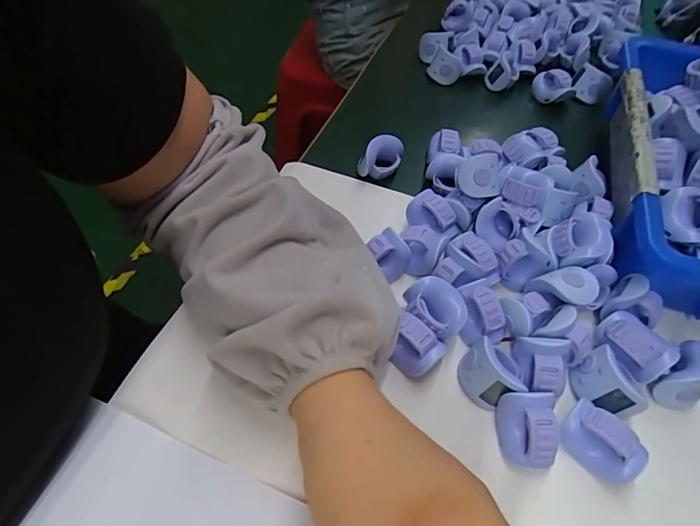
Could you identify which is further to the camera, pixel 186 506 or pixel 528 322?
pixel 528 322

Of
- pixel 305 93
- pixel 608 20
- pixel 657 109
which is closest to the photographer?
pixel 657 109

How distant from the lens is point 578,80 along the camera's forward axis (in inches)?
16.62

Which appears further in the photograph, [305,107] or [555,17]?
[305,107]

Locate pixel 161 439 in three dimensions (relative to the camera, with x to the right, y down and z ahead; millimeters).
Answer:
(-106, 99, 235)

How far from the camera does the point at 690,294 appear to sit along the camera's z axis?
26.7 centimetres

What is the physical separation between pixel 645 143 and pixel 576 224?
0.076 meters

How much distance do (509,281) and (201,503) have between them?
0.235 metres

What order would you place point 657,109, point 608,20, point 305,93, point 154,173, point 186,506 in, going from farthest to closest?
point 305,93 > point 608,20 > point 657,109 > point 154,173 > point 186,506

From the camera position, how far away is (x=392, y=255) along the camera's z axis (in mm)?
289

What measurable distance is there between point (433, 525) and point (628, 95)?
0.335 m

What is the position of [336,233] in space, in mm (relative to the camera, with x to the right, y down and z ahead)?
(-9, -19, 267)

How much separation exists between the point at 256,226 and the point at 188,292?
0.063 m

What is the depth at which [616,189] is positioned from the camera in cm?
33.1

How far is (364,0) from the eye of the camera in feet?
2.489

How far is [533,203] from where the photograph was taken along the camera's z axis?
0.999ft

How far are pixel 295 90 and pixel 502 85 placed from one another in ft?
2.089

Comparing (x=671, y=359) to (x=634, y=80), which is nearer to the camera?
(x=671, y=359)

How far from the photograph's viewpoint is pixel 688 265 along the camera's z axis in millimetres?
247

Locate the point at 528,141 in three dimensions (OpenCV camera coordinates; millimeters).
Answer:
(153, -105, 356)

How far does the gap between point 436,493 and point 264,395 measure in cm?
9.2

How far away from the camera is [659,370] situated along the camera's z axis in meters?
0.247

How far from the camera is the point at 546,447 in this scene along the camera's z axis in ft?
0.717
